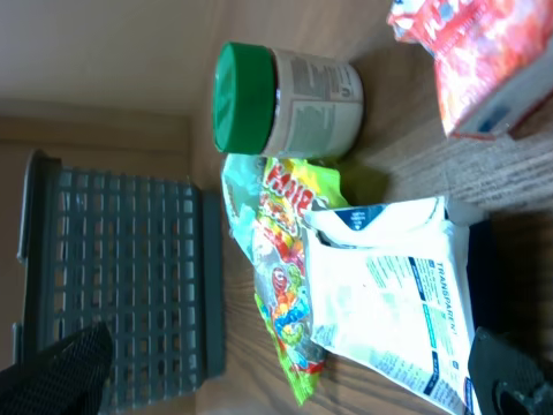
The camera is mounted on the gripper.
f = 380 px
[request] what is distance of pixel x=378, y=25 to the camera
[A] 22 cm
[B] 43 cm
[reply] A
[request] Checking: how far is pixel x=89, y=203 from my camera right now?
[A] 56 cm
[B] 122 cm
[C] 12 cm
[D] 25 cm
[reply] A
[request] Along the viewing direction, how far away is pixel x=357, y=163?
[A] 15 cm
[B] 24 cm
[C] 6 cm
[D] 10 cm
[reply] B
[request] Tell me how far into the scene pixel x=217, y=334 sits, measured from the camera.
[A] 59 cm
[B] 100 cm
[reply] A
